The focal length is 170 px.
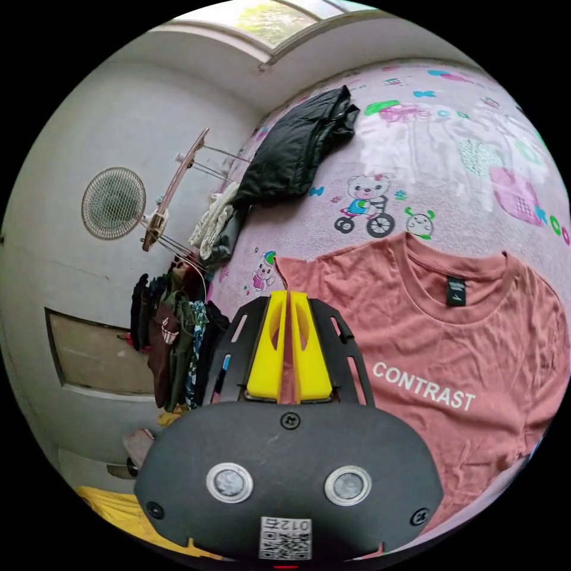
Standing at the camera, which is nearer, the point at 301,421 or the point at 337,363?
the point at 301,421

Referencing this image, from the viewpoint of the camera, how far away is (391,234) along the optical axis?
0.23m

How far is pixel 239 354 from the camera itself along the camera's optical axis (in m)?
0.07

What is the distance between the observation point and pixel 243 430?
0.04 meters

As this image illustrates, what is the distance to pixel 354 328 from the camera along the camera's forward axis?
0.795 feet

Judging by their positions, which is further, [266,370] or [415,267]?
[415,267]

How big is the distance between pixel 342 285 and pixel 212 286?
0.59 meters

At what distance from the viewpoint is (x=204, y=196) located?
1.07 meters

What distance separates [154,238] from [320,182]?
2.053ft

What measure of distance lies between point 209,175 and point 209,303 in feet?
3.52

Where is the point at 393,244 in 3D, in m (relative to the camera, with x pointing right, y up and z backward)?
(0.156, 0.067, -0.211)

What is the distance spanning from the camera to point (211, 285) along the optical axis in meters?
0.70

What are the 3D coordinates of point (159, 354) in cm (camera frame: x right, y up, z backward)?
(-39.3, -19.7, -40.3)

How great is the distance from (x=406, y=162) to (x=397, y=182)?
63 millimetres

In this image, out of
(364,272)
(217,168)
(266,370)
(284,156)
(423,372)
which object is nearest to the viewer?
(266,370)

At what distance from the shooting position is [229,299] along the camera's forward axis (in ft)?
1.78

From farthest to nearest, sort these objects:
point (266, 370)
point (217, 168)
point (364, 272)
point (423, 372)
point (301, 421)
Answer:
point (217, 168) → point (364, 272) → point (423, 372) → point (266, 370) → point (301, 421)

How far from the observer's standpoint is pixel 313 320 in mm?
90

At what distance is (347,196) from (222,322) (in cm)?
48.6

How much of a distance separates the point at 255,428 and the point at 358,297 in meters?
0.24

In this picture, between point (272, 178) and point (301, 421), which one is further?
point (272, 178)

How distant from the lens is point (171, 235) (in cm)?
97.5

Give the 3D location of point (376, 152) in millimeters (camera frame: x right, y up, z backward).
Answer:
(202, 313, -269)
